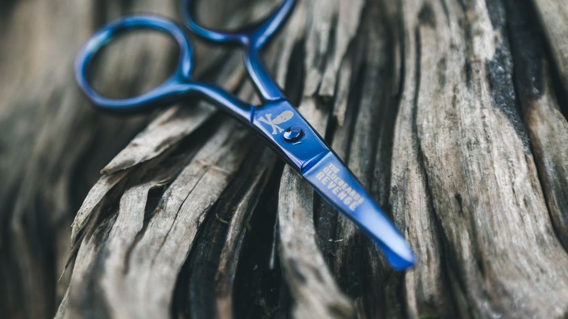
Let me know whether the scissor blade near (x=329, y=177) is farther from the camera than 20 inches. no
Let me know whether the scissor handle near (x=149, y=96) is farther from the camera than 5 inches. yes
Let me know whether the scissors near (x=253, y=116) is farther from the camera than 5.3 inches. yes
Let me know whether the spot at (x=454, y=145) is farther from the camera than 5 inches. yes
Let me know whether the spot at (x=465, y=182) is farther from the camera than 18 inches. no
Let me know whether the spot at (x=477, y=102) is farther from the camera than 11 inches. no
